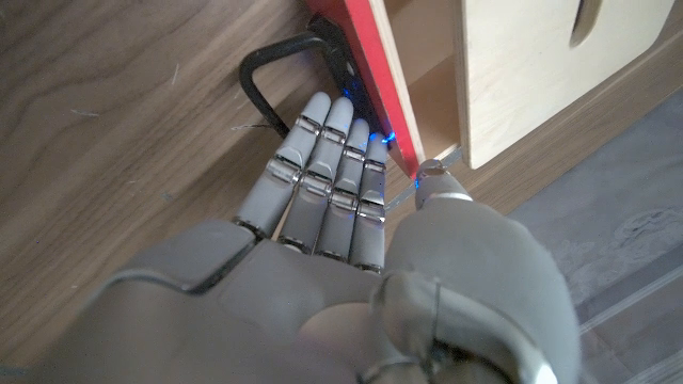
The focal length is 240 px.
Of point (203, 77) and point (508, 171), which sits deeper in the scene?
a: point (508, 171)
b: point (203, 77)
a
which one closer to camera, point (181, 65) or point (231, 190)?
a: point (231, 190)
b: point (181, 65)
b
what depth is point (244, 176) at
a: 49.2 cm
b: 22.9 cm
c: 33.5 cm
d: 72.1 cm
b
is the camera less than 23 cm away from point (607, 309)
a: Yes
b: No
b
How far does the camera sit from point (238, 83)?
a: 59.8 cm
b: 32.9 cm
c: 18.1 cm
c
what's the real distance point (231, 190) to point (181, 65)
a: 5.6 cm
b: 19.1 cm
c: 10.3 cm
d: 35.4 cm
c
